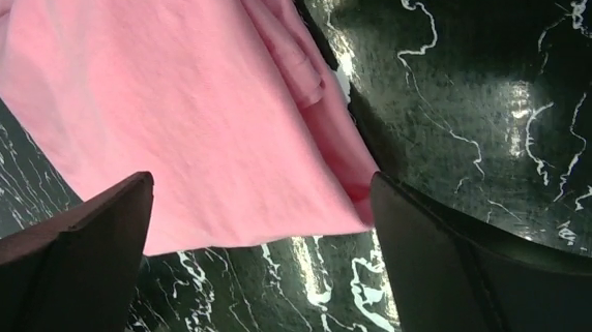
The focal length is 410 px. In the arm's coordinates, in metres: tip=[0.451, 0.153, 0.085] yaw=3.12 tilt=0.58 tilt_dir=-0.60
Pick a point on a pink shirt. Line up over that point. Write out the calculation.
Pink shirt: at (144, 36)
Where the gripper would land: (327, 103)
Error right in the picture ≈ -0.092 m
Error up in the picture ≈ 0.027 m
Picture right, in the arm's axes = (cos(yaw), sin(yaw)) = (cos(3.12), sin(3.12)) = (-1.000, 0.022)
Picture up, in the arm's axes = (-sin(yaw), cos(yaw)) = (-0.022, -1.000)
Move = error right * picture right + error up * picture up = -0.092 * (-1.000, 0.022) + 0.027 * (-0.022, -1.000) = (0.091, -0.029) m
New position = tip + move = (0.451, 0.153) + (0.091, -0.029) = (0.542, 0.124) m
Length of the move = sqrt(0.091^2 + (-0.029)^2) = 0.096 m
Lined up before moving (within 0.02 m)? 0.096 >= 0.02, so no
